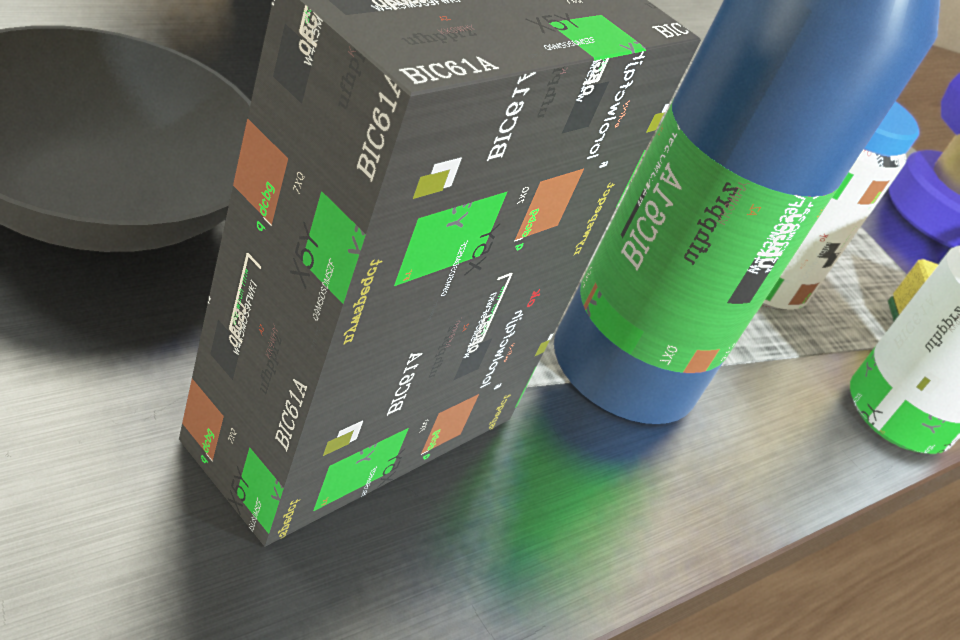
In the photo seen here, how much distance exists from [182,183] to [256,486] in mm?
226

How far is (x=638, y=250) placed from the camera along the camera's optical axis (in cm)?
51.8

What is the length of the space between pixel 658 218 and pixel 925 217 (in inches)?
17.07

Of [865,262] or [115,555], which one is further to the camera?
[865,262]

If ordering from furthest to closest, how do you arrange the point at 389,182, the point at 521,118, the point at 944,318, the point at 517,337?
1. the point at 944,318
2. the point at 517,337
3. the point at 521,118
4. the point at 389,182

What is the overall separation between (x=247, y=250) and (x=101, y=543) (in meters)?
0.133

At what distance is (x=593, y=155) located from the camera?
40.7 centimetres

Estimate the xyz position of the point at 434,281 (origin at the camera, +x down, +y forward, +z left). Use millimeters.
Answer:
(-14, 386, 16)

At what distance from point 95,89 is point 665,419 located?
1.201 ft

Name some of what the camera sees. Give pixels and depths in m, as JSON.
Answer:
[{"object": "bowl", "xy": [113, 139], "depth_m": 0.596}]

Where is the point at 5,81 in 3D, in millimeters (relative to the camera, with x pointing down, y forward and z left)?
(-128, 569, 254)

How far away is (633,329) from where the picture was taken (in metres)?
0.535

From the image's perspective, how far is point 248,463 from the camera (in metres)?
0.427

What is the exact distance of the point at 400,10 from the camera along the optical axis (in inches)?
13.33

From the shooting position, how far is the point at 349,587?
1.435ft

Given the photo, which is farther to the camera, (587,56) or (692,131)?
(692,131)

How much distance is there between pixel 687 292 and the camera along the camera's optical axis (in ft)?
1.681

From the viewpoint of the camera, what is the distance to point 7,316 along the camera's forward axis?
0.485 m
